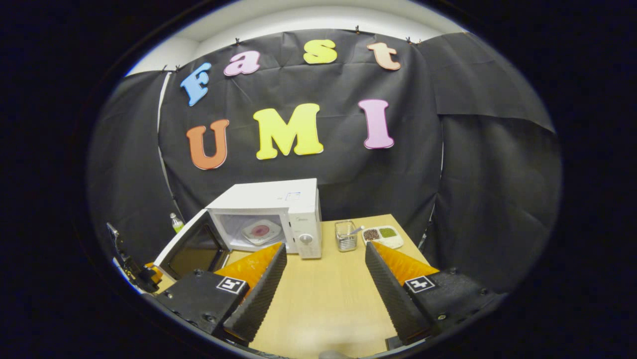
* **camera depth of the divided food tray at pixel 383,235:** 23.8 in
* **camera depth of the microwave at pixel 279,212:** 19.0 in
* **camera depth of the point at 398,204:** 35.7 in
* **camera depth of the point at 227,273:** 3.1 in
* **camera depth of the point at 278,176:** 34.0 in
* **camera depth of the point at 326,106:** 29.8 in
